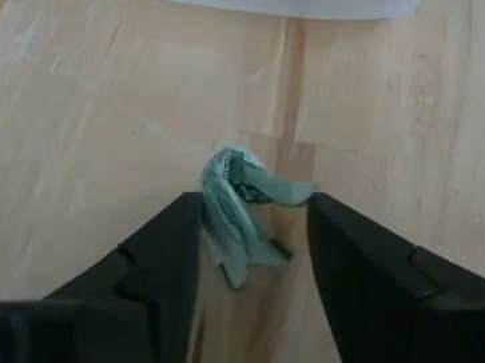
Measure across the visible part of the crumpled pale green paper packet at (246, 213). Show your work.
Actual span ≈ 2.9 cm
Opposite edges: (225, 275), (263, 165)
Span in pixels = √((263 − 225)² + (275 − 165)²) = 116 px
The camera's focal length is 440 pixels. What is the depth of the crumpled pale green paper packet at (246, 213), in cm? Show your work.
Depth = focal length × actual span / span in pixels = 440 × 2.9 / 116 = 11.0 cm
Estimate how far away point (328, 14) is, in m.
0.145
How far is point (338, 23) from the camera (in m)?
0.146
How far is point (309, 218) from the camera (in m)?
0.105
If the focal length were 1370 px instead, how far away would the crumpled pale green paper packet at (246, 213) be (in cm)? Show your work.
Depth = focal length × actual span / span in pixels = 1370 × 2.9 / 116 = 34.2 cm
